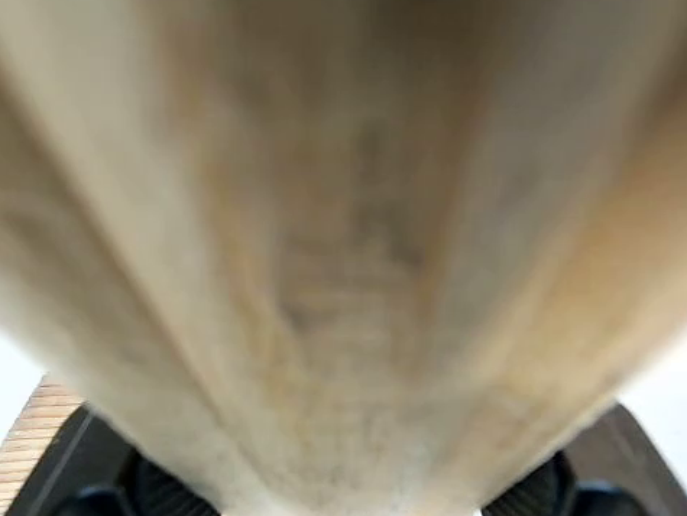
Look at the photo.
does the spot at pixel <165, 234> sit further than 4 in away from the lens No.
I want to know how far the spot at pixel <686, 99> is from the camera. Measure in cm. It's roughly 4.1 cm from the lens.
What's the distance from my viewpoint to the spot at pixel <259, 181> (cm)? I'd estimate 4.3 cm.
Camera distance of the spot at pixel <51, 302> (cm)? The depth is 5.0 cm.
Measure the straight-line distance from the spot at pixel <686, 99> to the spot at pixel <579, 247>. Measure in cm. It comes to 1.6 cm.
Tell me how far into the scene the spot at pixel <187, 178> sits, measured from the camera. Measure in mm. That's 44 mm.
